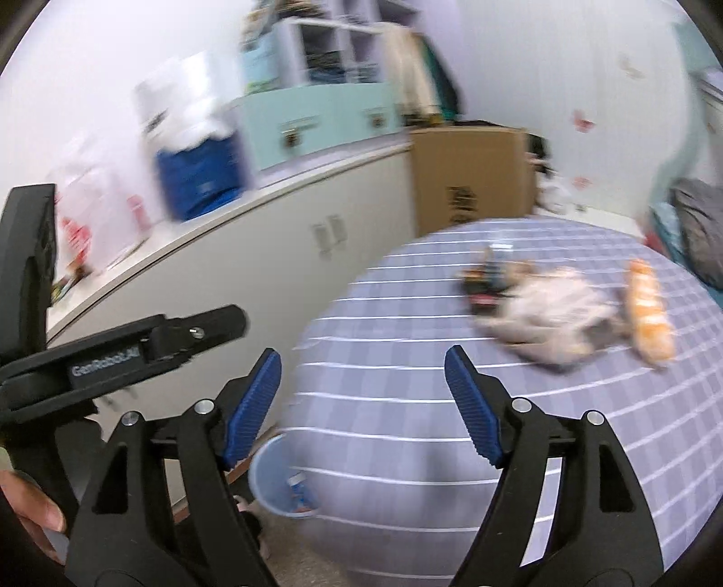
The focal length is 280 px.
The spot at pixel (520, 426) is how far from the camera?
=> 6.2 centimeters or so.
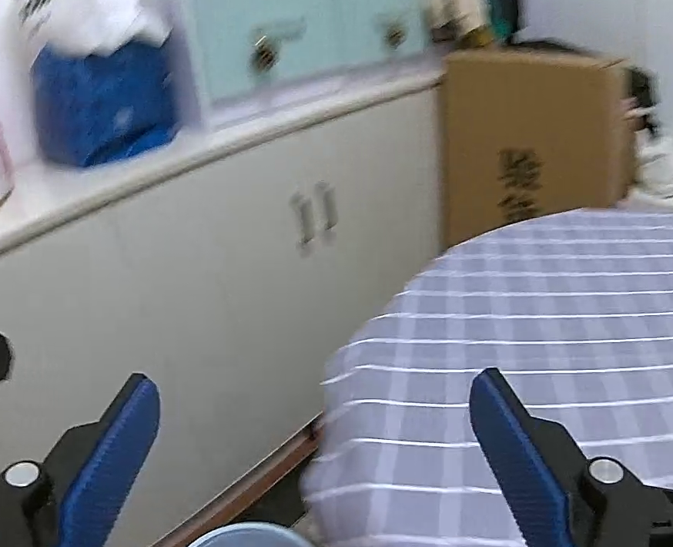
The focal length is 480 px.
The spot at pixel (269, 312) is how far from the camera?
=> 90.2 centimeters or so.
